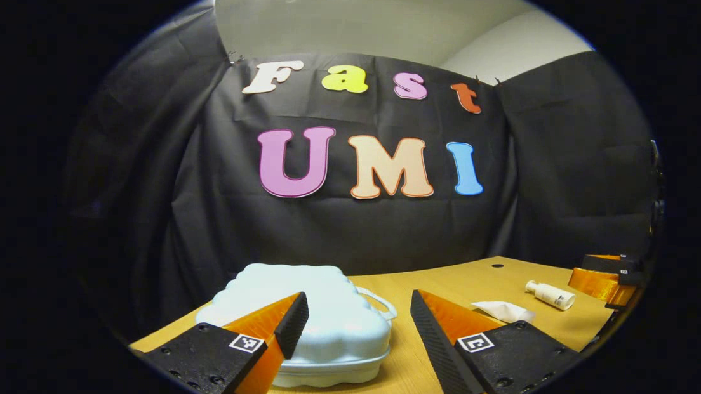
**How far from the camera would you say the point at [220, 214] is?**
Estimated at 712 millimetres.

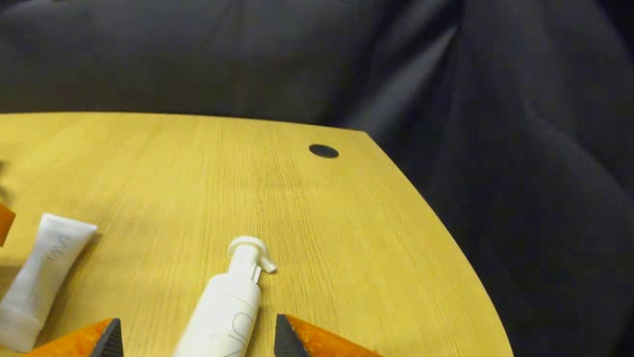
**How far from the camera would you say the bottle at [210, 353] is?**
Estimated at 145 millimetres.

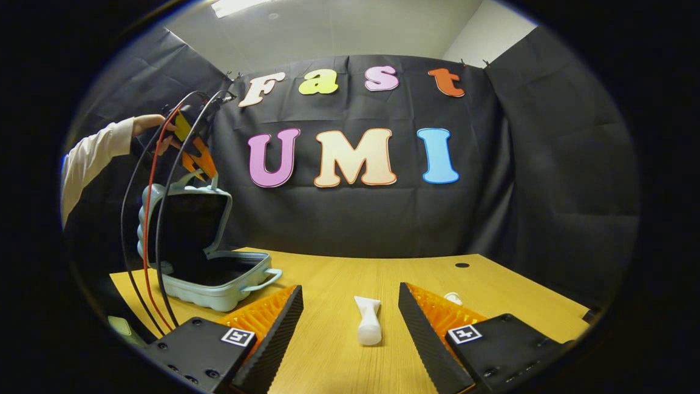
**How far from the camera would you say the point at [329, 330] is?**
Estimated at 278 millimetres.

